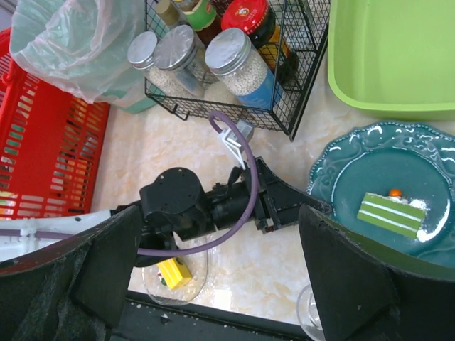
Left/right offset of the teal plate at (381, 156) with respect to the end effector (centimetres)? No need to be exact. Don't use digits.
right twenty-one centimetres
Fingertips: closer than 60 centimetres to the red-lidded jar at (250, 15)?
yes
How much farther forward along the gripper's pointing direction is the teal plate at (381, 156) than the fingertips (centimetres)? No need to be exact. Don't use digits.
eighteen centimetres
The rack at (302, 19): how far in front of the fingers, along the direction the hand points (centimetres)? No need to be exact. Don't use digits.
thirty-three centimetres
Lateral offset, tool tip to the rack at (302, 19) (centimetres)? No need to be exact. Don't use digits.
right eleven centimetres
